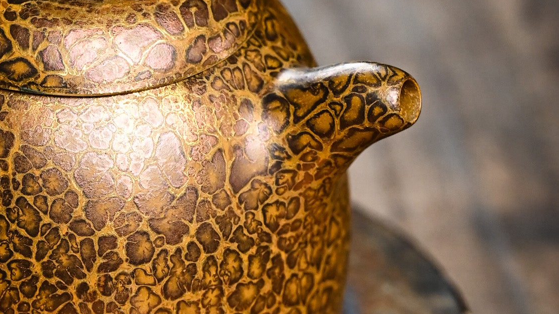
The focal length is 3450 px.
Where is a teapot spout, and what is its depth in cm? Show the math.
Position in the image: (337, 114)
Edge pixels: (276, 138), (417, 87)
Size in the image = sqrt((417 - 276)^2 + (138 - 87)^2) = 150 px
Physical size: about 2.2 cm
Depth = focal length * physical size / size in the image = 3450 * 2.2 / 150 = 50.6 cm
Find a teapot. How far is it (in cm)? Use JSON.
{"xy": [53, 183], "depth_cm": 50.5}
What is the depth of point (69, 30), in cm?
50.8
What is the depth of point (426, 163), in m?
0.662
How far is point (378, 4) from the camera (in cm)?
72.0
